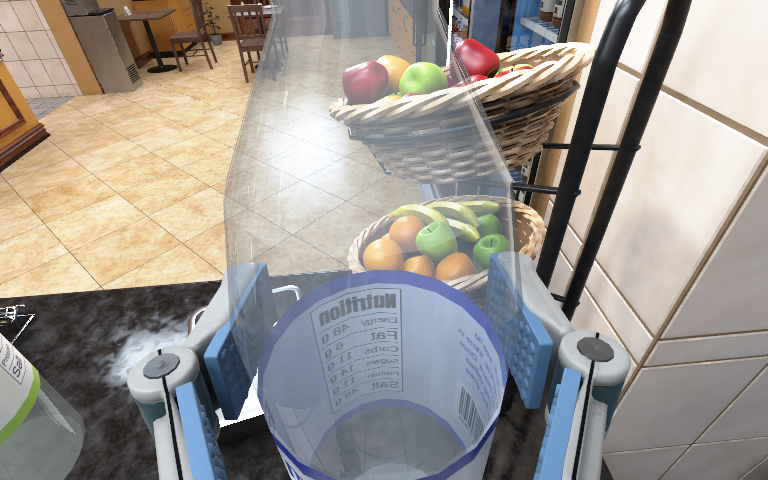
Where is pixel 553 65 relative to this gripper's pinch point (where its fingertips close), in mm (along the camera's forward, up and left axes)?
(323, 218, -194)

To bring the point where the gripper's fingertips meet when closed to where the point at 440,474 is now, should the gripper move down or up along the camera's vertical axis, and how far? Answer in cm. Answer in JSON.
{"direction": "down", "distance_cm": 3.8}

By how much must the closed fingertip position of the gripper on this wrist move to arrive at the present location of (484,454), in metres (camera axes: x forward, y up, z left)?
(-0.016, -0.043, -0.031)

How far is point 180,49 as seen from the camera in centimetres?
662.3

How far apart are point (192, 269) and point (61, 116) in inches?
148.02

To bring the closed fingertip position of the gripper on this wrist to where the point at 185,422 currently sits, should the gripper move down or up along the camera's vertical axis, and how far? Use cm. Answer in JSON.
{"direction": "down", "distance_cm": 1.7}

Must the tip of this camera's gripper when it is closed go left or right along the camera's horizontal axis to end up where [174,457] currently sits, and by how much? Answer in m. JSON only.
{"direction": "left", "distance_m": 0.038}

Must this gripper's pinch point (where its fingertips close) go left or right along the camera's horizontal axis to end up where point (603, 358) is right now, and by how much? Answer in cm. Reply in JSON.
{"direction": "right", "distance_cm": 5.1}

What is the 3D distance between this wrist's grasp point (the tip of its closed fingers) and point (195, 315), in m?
0.94

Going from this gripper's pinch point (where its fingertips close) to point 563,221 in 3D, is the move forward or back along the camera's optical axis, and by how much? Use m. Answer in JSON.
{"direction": "forward", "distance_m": 0.343}

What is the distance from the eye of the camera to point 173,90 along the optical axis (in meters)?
5.33

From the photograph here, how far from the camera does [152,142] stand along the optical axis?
4055 millimetres

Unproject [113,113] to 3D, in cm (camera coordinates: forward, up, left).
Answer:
(474.0, 148.8, 318.1)

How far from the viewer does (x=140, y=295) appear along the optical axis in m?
1.14

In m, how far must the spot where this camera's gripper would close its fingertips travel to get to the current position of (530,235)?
0.68

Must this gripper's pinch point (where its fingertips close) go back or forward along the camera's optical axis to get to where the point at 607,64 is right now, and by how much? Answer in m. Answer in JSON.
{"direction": "forward", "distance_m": 0.233}

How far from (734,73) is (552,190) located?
0.754 ft

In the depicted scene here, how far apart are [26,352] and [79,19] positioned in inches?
216.21

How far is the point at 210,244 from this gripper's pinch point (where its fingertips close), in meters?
2.84

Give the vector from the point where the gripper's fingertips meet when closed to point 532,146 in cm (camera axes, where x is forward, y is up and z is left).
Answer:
(42.6, 15.0, -20.8)
